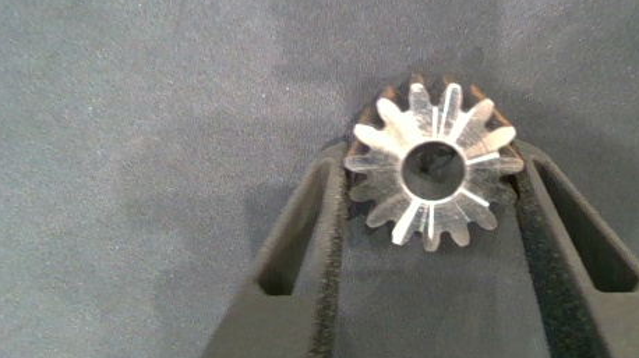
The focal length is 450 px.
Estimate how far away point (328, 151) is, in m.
0.117
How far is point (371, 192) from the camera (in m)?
0.110
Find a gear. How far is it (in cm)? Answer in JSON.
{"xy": [435, 162], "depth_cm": 11.8}
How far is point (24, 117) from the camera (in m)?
0.135
